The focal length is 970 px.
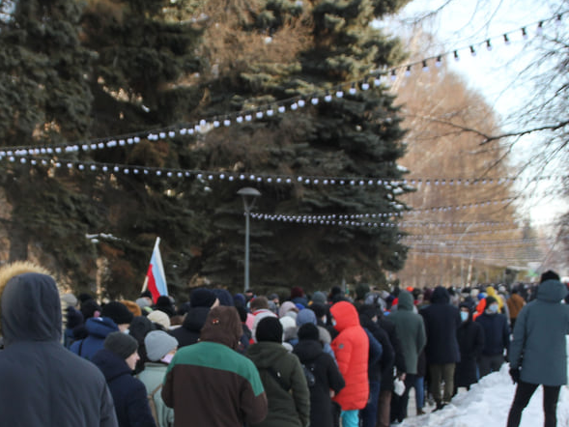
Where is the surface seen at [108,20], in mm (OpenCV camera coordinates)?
(-4660, -5096, 25651)

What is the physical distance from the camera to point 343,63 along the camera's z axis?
109 ft

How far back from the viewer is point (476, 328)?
61.5 ft

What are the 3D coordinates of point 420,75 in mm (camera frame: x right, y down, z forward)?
(7386, -7498, 54474)

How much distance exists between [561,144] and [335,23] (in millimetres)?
23098

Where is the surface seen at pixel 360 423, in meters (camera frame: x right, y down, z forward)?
(1.02, 2.83, 13.05)

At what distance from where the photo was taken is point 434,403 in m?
18.1

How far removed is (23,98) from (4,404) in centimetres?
1910

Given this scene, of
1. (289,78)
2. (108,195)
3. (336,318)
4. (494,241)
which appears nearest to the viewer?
(336,318)

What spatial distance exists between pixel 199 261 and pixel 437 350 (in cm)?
1844

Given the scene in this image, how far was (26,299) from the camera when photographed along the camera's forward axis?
4.01 m

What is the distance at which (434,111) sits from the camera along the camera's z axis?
153 feet

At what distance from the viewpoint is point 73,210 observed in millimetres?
23271

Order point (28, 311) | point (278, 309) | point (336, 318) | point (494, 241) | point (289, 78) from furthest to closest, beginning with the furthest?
point (494, 241), point (289, 78), point (278, 309), point (336, 318), point (28, 311)

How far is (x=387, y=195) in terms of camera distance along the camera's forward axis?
34.7 m

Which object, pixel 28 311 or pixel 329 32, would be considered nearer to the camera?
pixel 28 311

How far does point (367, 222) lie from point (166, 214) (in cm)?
945

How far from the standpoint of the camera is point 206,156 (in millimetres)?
31942

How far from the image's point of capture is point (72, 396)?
156 inches

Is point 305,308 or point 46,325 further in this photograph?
point 305,308

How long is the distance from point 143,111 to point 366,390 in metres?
17.6

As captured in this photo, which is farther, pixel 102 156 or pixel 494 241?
pixel 494 241

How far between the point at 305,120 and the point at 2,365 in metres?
29.4
